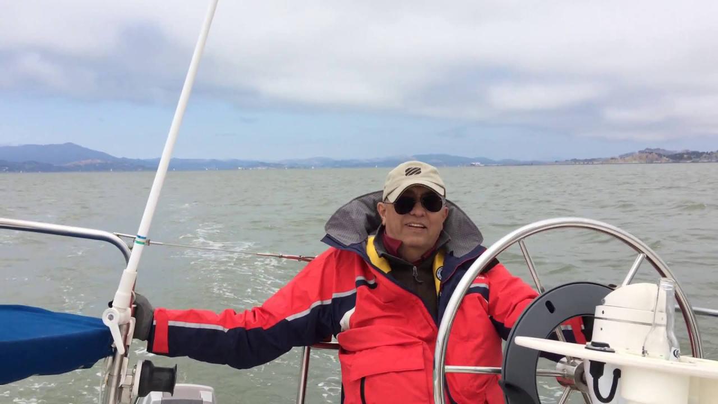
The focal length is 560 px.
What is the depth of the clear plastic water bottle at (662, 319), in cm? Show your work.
Opposite edges: (662, 278), (662, 358)
True size ≈ 13.5 cm
Apparent size = 358 - 278 = 80 px
Depth = focal length * true size / apparent size = 560 * 13.5 / 80 = 94.5 cm
